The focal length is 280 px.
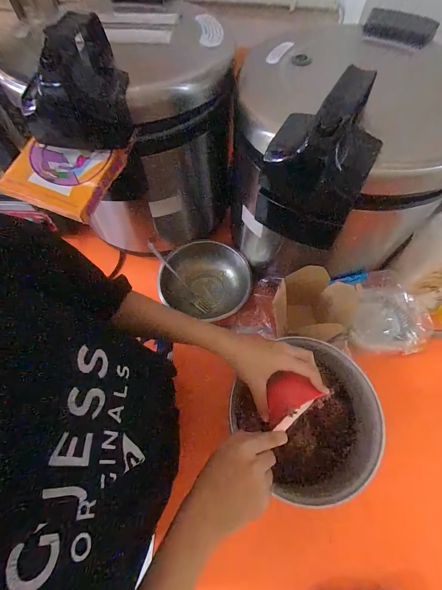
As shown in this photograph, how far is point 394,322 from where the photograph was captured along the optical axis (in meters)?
0.53

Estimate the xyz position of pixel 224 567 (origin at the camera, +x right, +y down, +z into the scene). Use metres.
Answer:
(0.006, 0.456, 0.469)

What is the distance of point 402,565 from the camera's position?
1.485 ft

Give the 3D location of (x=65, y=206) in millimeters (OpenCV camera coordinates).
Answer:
(-207, -118, 373)

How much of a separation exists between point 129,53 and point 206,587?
85.4 centimetres

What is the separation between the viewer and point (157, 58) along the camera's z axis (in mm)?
436

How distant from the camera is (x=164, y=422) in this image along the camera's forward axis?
0.41 m

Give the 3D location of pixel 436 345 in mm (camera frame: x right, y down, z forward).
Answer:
(465, 110, 605)

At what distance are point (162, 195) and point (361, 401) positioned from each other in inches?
18.75

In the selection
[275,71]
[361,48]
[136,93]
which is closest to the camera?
[136,93]

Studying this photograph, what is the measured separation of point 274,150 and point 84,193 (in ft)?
0.83

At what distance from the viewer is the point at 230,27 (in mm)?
749

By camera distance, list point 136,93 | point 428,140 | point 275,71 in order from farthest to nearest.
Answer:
point 428,140
point 275,71
point 136,93

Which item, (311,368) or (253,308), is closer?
(311,368)

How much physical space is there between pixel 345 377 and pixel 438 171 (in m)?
0.31

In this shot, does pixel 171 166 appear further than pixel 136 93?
Yes

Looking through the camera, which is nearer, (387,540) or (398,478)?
(387,540)

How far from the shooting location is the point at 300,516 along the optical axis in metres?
0.53

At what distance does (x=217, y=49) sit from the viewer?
43.0cm

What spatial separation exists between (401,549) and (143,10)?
1.04 m

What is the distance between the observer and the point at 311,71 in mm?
450

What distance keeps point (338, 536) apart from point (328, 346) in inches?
13.63

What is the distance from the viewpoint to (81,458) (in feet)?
0.72
